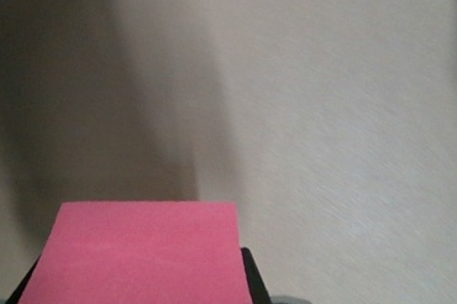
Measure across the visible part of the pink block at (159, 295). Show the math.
True size ≈ 5.3 cm
Edge pixels: (22, 295), (248, 295)
Size in pixels = 248 - 22 = 226 px
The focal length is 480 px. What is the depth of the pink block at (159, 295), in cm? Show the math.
Depth = focal length * true size / size in pixels = 480 * 5.3 / 226 = 11.3 cm
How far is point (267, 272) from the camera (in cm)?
20.1
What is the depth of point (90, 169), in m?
0.201
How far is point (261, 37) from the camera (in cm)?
19.3
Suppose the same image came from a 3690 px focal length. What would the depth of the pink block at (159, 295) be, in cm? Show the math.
Depth = focal length * true size / size in pixels = 3690 * 5.3 / 226 = 86.5 cm
